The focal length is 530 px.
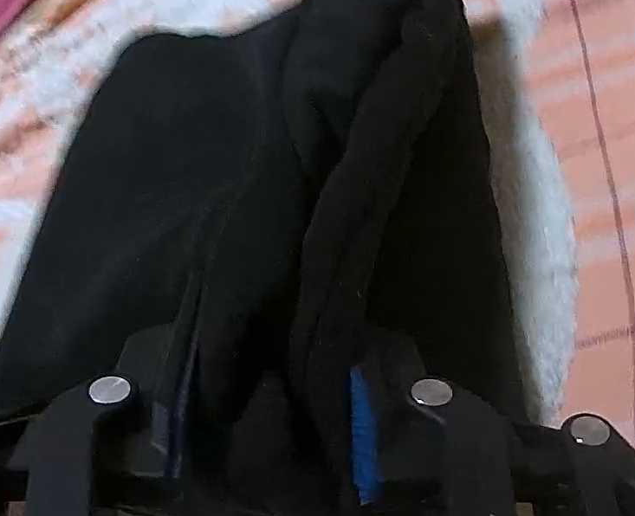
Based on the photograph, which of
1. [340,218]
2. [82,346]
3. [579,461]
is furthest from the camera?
[82,346]

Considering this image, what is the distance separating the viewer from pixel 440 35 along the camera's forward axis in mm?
164

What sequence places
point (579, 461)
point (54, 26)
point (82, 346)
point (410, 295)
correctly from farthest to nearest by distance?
point (54, 26) → point (82, 346) → point (410, 295) → point (579, 461)

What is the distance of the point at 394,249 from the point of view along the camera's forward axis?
15.0cm

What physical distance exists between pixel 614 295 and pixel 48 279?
0.679ft

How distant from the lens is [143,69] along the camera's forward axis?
25.8cm

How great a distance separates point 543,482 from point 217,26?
0.35 m

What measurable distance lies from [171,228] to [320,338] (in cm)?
9.0

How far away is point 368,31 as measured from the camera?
0.17 meters

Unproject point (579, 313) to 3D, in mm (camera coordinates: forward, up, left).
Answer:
(143, -19, -77)

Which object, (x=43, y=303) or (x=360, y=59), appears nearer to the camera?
(x=360, y=59)

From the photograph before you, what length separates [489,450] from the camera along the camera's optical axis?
7.2 centimetres

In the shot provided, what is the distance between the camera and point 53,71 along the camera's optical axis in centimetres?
45.8

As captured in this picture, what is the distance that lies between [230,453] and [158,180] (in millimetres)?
129

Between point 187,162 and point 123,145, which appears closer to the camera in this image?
point 187,162

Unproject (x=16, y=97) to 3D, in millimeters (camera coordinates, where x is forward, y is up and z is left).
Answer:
(473, 158, 314)

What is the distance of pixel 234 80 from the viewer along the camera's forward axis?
22.0 cm

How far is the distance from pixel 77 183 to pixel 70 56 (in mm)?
308

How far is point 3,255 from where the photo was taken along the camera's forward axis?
0.33 metres

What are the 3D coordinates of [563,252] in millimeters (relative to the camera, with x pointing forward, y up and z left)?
(155, -1, -77)

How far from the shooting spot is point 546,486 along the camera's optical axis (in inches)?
2.89

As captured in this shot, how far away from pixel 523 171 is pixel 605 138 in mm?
34
